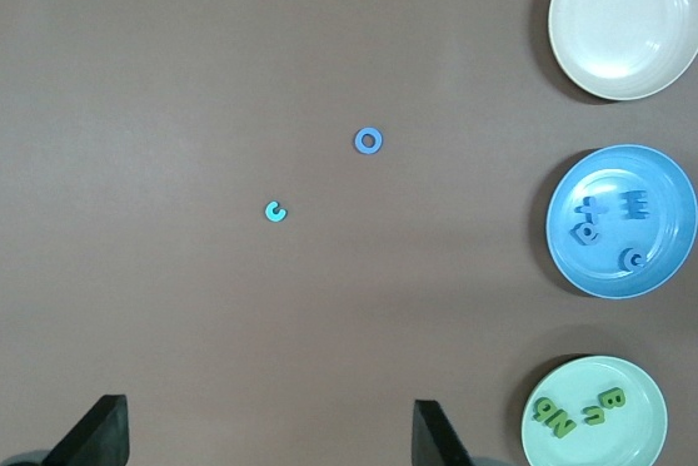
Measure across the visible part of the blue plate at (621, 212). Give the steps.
True size: about 19.6 cm
Edges: (622, 145), (622, 297)
Apparent size = 297 - 145 = 152 px
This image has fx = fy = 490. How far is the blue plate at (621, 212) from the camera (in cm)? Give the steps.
Distance from the camera = focal length * true size / apparent size = 490 * 19.6 / 152 = 63.2 cm
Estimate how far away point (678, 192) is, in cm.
61.8
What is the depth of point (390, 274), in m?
0.640
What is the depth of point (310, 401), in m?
0.655
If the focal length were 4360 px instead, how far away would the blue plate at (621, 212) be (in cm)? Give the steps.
Distance from the camera = focal length * true size / apparent size = 4360 * 19.6 / 152 = 562.2 cm
